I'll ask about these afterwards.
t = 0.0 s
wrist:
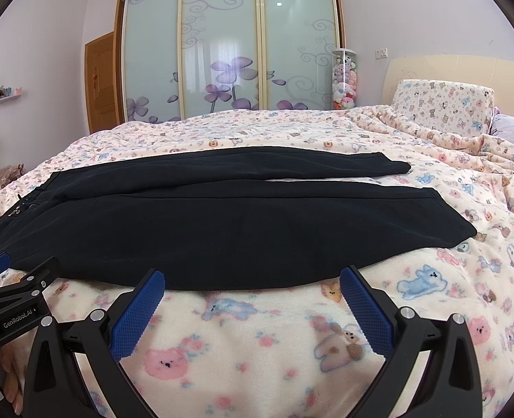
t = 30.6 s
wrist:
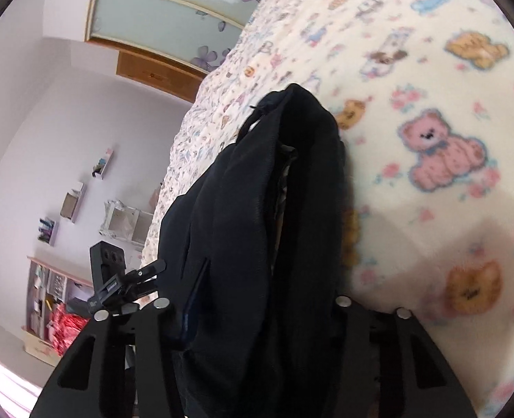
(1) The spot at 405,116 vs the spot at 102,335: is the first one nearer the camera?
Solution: no
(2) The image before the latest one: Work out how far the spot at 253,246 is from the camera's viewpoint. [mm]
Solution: 193 mm
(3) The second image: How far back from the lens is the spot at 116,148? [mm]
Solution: 2223 mm
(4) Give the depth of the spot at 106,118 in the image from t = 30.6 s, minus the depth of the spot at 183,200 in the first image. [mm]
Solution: 1942 mm
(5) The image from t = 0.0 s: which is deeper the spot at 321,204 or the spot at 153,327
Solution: the spot at 321,204
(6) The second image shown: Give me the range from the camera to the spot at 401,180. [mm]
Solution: 76 mm
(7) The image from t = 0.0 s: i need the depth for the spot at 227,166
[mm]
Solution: 355 mm
